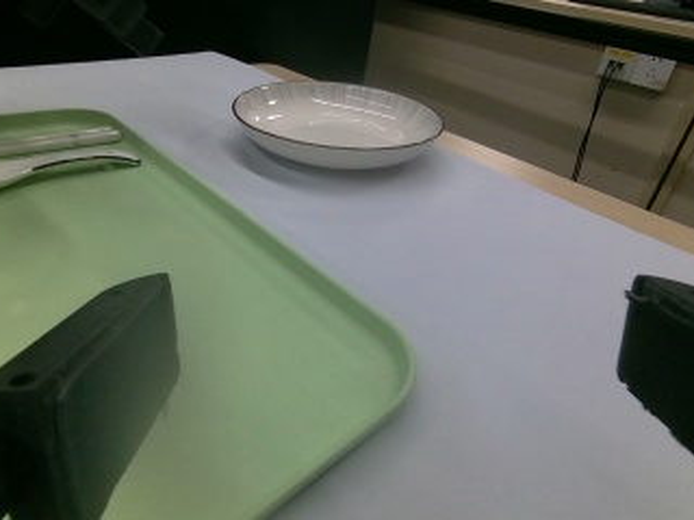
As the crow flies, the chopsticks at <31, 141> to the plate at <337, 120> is 255 millimetres.
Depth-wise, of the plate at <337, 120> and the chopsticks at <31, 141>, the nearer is the chopsticks.
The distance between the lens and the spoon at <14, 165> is 308 millimetres.
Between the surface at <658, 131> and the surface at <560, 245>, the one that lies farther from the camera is the surface at <658, 131>.
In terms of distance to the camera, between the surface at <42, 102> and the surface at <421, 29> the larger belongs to the surface at <421, 29>.
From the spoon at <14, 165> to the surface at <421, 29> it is 1541 millimetres.
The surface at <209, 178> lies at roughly 346 millimetres from the camera.
